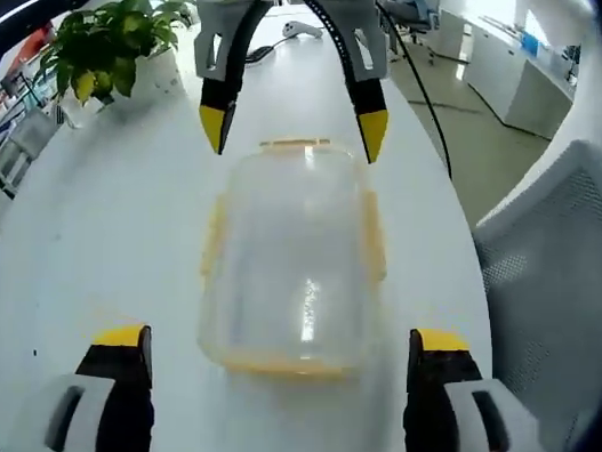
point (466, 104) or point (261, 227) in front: point (261, 227)
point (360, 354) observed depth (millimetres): 177
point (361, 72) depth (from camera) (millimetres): 119
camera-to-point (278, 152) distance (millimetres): 299
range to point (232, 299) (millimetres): 208
